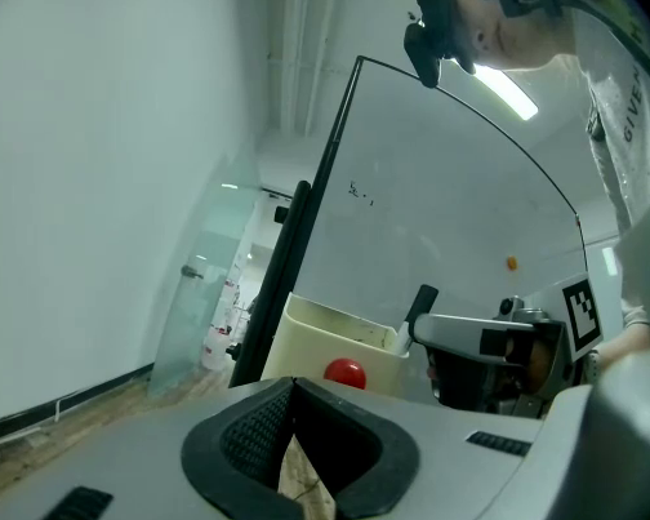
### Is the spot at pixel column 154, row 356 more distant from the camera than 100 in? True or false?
False.

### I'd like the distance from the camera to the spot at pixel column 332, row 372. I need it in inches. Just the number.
5.1

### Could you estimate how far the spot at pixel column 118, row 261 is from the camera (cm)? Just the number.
81.9

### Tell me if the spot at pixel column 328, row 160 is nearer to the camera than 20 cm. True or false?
False.

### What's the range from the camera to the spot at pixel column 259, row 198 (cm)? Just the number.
279.6

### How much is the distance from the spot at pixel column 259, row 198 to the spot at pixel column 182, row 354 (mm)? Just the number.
2352

